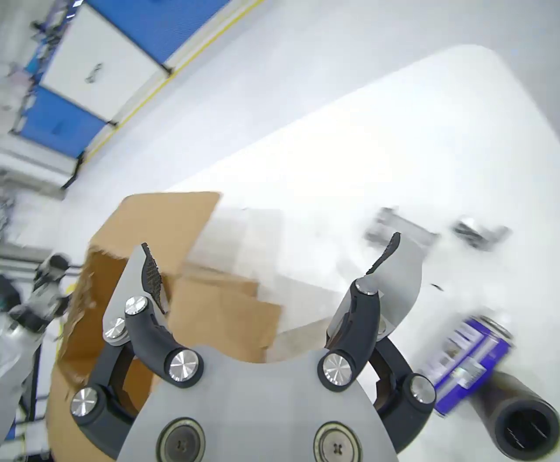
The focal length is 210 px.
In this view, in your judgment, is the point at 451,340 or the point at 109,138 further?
the point at 109,138

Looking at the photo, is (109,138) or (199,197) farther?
(109,138)

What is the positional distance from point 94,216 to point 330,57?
10.413 feet

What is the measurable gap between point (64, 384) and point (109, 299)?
0.499ft

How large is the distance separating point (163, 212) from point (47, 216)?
5.07 metres

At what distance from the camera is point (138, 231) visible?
31.4cm

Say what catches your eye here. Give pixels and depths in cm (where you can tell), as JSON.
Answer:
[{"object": "blue can", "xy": [468, 359], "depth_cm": 17.2}, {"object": "dark tube", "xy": [516, 411]}, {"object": "box", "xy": [144, 218], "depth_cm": 32.5}]

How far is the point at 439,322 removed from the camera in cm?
22.2

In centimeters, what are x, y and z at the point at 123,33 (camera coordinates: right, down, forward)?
(-152.5, -212.1, 209.9)

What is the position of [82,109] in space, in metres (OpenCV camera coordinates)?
(-2.646, -1.739, 2.912)

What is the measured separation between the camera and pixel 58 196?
3.79 metres

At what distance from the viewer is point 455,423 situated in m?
0.19

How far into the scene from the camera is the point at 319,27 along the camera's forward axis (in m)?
1.35

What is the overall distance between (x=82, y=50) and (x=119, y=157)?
4.131 ft

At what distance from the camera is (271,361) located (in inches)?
12.48

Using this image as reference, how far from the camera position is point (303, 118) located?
15.71 inches

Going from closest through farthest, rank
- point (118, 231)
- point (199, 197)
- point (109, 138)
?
point (199, 197), point (118, 231), point (109, 138)

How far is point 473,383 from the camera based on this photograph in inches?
6.55
